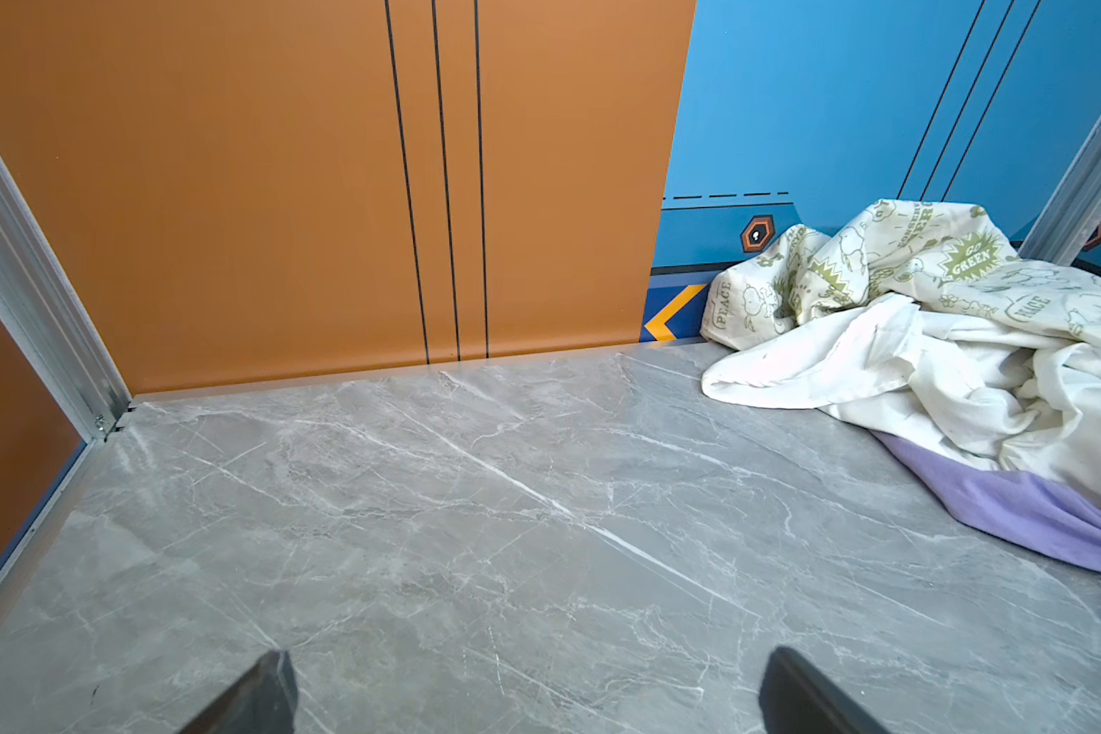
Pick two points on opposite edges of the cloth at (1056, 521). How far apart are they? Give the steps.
Actual size ≈ 5.4 cm
Endpoints: (1044, 554), (1070, 488)
Apparent size = √((1070 − 1044)² + (554 − 488)²) = 71 px
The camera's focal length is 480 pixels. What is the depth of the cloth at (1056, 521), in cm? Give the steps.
Depth = focal length × actual size ÷ apparent size = 480 × 5.4 ÷ 71 = 36.5 cm
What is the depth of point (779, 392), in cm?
49.2
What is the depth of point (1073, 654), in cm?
31.4
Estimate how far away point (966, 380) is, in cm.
41.0
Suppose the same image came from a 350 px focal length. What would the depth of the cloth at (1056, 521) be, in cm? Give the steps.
Depth = focal length × actual size ÷ apparent size = 350 × 5.4 ÷ 71 = 26.6 cm
